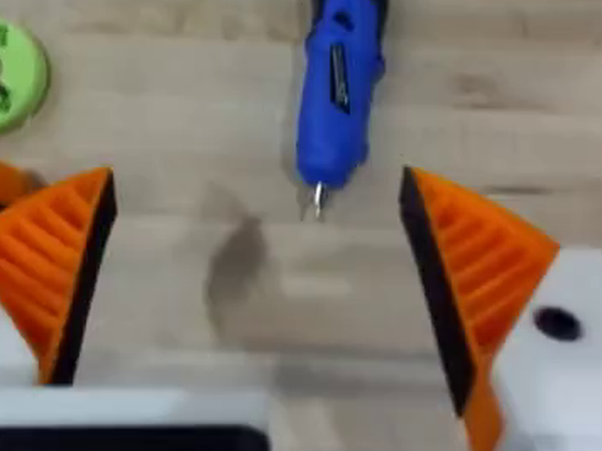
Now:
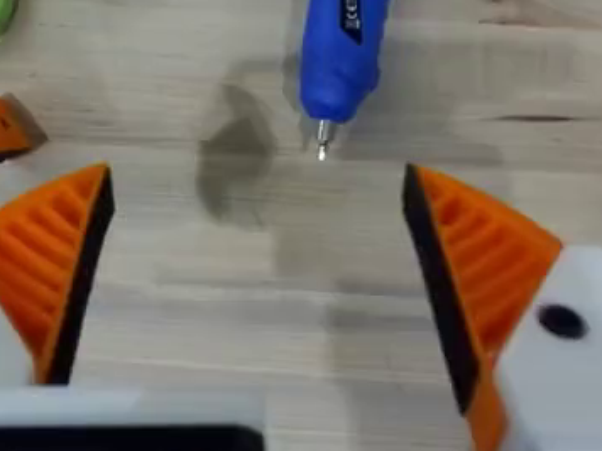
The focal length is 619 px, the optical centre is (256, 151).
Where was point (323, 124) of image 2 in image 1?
[319, 187]
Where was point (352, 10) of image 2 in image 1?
[341, 88]
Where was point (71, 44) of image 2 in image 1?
[92, 126]
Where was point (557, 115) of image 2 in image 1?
[532, 189]
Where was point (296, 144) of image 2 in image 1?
[294, 215]
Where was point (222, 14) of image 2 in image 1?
[227, 101]
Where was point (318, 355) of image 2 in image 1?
[320, 432]
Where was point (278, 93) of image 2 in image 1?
[276, 170]
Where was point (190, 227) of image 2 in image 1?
[192, 295]
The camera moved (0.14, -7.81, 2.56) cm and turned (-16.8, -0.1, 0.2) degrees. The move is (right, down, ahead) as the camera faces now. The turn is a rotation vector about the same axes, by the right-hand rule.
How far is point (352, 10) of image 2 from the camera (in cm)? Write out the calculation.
Match in image 1: (341, 88)
Lens distortion: small
With the camera's turn undone = (341, 88) rotated by (16.8, 0.1, -0.2) degrees = (348, -107)
Parallax in y = -107 - 10 = -117 px
Pixels from centre = -107 - 151 = -258 px
Depth = (focal length * move down - pixels from centre * move ahead) / parallax = (619 * (-7.81) - (-258) * 2.56) / (-117) = (-4834.39 - (-660.48)) / (-117) = -4173.91 / (-117) = 35.7 cm
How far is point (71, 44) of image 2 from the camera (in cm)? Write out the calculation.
Match in image 1: (92, 126)
Lens distortion: small
With the camera's turn undone = (92, 126) rotated by (16.8, 0.1, -0.2) degrees = (83, -63)
Parallax in y = -63 - 44 = -107 px
Pixels from centre = -63 - 151 = -214 px
Depth = (focal length * move down - pixels from centre * move ahead) / parallax = (619 * (-7.81) - (-214) * 2.56) / (-107) = (-4834.39 - (-547.84)) / (-107) = -4286.55 / (-107) = 40.1 cm
